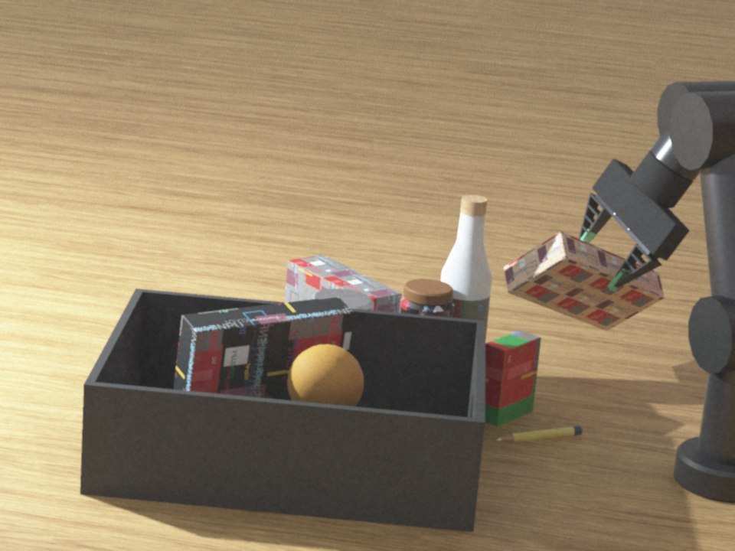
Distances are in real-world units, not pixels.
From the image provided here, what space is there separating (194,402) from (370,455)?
184 mm

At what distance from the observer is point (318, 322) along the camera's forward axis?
80.77 inches

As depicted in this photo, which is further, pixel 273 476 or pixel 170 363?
pixel 170 363

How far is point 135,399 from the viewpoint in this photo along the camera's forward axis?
192.5cm

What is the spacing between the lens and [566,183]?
3.237 meters

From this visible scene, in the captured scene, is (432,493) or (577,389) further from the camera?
(577,389)

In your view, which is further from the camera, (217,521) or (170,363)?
(170,363)

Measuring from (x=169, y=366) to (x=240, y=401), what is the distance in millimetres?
324

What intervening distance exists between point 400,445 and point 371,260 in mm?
858

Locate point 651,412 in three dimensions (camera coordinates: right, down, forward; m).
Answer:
(0.336, 0.162, 2.294)

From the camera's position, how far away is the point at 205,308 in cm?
220.0

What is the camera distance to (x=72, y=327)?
7.908ft

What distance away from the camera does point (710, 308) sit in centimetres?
203.5

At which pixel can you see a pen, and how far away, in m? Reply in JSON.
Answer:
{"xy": [543, 434], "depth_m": 2.184}

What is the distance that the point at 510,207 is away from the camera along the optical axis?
3.072 meters

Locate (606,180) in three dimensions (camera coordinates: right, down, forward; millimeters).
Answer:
(290, -115, 2344)

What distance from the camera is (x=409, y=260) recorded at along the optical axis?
277.4cm

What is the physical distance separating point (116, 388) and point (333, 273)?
53.7 centimetres
